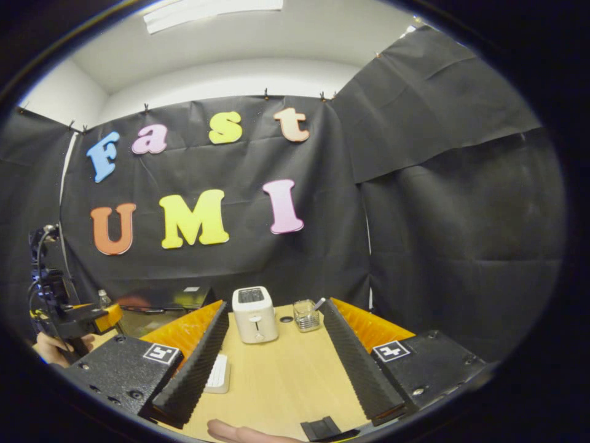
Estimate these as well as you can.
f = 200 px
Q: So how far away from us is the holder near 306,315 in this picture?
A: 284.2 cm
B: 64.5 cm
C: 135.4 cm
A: B: 64.5 cm
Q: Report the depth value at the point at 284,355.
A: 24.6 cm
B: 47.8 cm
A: B: 47.8 cm
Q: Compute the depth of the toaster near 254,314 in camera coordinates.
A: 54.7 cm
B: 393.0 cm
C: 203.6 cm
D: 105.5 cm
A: A: 54.7 cm
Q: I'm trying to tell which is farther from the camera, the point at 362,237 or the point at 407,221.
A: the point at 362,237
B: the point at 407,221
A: A: the point at 362,237
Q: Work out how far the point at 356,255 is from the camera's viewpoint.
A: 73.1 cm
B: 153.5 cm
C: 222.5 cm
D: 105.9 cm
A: D: 105.9 cm
